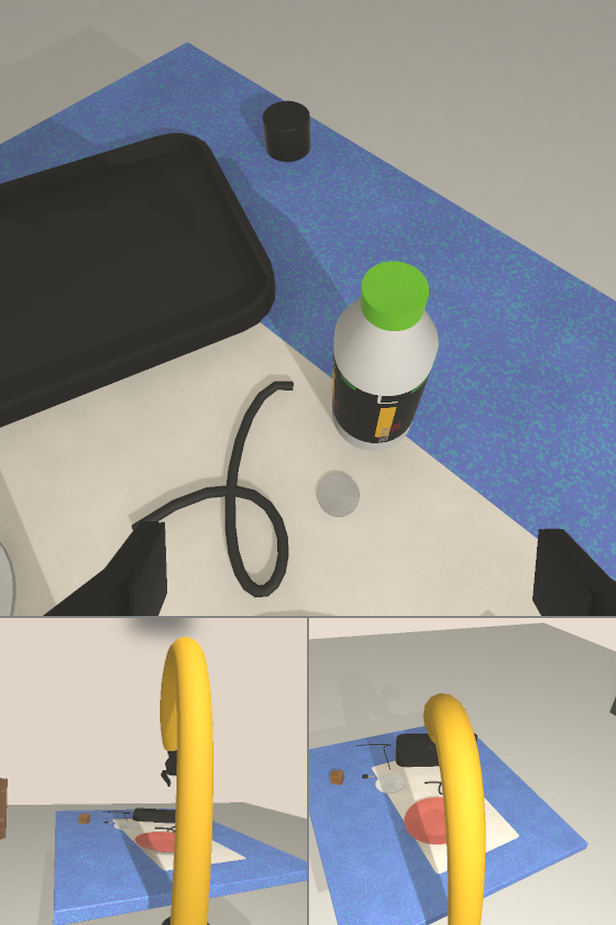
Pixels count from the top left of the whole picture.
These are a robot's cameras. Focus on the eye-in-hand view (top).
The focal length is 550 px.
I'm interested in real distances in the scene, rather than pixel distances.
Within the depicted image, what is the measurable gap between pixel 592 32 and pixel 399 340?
2176 millimetres

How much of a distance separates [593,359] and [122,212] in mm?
385

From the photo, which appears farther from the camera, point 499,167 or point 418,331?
point 499,167

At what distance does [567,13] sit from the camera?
2.008m

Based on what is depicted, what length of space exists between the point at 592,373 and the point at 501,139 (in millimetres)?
1433

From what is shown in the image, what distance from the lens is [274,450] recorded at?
351 mm

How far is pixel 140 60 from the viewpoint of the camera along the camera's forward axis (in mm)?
1908

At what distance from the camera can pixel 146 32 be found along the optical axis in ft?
6.581

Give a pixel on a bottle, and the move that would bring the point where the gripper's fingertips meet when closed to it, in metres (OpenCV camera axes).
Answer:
(383,356), offset (0.025, -0.041, 0.120)

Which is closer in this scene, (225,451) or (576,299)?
(225,451)

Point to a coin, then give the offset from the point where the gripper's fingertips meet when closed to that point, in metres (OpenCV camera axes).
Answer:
(338, 495), offset (0.008, 0.050, 0.195)

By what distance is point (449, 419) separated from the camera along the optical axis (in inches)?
14.18

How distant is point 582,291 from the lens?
413 mm

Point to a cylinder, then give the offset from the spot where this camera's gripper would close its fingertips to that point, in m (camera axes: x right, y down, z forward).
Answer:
[287, 131], offset (-0.028, -0.215, 0.331)

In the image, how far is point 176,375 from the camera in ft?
1.255

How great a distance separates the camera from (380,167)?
1.613 ft

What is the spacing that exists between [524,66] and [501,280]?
172.1 centimetres

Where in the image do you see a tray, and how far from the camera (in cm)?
(121,270), 43.1 cm

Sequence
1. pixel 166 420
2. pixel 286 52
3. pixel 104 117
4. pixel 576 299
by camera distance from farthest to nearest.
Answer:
pixel 286 52 → pixel 104 117 → pixel 576 299 → pixel 166 420

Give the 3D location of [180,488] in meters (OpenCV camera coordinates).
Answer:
(-0.079, 0.112, 0.340)

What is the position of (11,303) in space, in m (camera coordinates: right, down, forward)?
(-0.225, -0.003, 0.416)
